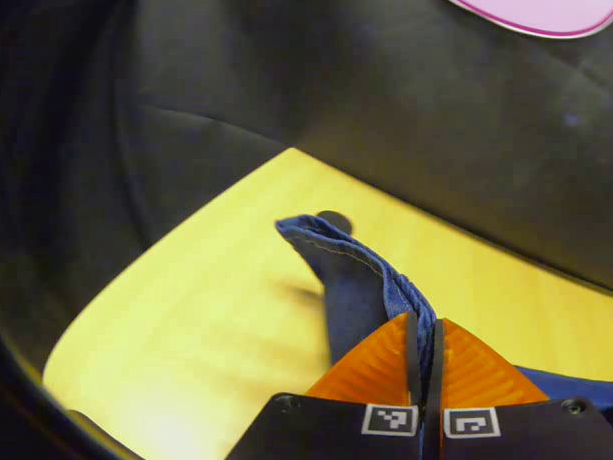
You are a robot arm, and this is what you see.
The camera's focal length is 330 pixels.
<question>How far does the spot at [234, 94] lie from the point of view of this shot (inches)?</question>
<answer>I'd estimate 20.0 in.</answer>
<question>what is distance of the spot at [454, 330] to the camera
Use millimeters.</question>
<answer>Its depth is about 123 mm.</answer>
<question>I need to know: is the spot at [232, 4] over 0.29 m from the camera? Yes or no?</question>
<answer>Yes.</answer>
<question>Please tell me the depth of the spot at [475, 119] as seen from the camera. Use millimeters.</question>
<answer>I'd estimate 345 mm.</answer>
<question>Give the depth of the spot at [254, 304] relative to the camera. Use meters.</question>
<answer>I'd say 0.314 m.</answer>
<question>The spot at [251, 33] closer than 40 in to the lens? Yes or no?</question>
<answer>Yes.</answer>
